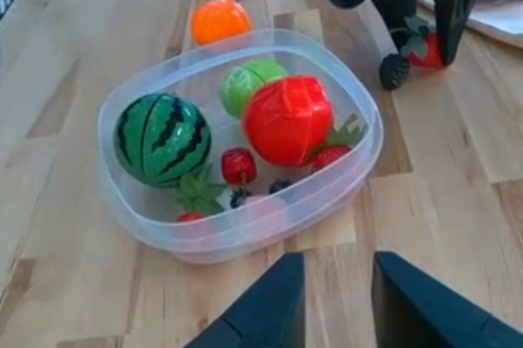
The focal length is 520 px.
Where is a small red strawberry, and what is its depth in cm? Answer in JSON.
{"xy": [344, 134], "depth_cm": 31.5}
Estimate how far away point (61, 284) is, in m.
0.31
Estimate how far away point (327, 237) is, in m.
0.31
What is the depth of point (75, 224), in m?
0.34
